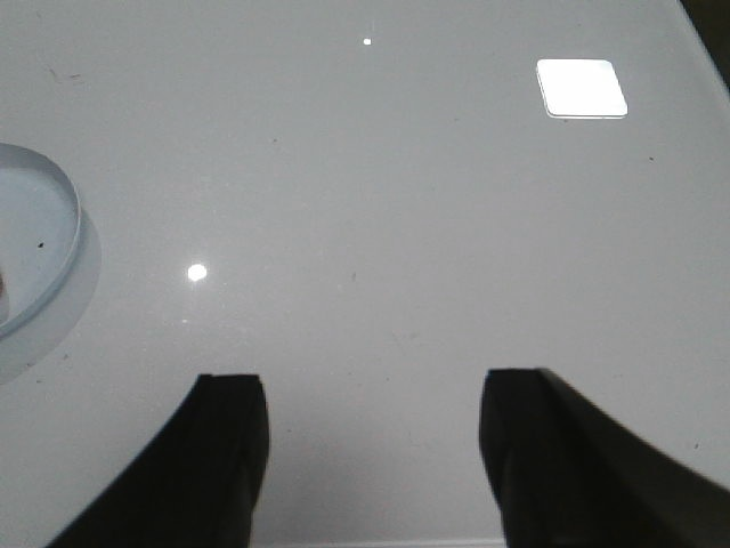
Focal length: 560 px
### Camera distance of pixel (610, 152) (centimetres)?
About 48 cm

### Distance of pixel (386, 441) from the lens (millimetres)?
About 349 mm

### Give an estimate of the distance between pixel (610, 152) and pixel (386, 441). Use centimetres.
About 32 cm

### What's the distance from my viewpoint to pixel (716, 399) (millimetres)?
About 370 mm

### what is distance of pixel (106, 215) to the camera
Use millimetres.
About 433 mm

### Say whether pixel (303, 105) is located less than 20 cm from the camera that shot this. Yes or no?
No

